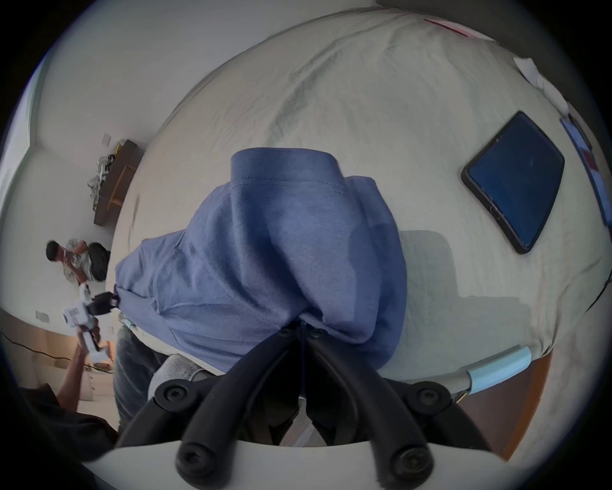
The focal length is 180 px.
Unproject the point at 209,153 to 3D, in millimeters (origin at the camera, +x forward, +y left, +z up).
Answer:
(261, 168, 159)

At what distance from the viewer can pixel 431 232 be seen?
4.18 inches

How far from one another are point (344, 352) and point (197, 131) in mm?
522

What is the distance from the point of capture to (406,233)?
11.4 centimetres

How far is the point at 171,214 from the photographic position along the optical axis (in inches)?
10.59

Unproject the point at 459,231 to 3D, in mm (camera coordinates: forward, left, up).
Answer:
(97, -107, 9)

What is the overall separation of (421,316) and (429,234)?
0.184ft

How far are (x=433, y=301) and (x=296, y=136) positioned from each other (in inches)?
7.93

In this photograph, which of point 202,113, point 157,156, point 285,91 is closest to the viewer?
point 285,91

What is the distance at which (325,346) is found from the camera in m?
0.074

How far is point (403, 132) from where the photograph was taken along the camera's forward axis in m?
0.128

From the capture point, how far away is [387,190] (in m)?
0.125

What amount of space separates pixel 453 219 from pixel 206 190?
0.942 feet

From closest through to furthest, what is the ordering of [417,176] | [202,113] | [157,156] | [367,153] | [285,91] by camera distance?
1. [417,176]
2. [367,153]
3. [285,91]
4. [202,113]
5. [157,156]

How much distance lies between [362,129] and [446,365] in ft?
0.686

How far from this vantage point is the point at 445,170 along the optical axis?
107mm

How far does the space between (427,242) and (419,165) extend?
2.49 inches

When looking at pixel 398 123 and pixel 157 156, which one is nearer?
pixel 398 123

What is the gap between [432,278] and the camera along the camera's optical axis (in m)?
0.100

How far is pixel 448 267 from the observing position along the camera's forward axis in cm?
9.7

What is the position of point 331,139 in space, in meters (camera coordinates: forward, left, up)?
(0.157, -0.025, 0.104)

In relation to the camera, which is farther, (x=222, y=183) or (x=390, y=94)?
(x=222, y=183)

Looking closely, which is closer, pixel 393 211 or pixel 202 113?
pixel 393 211
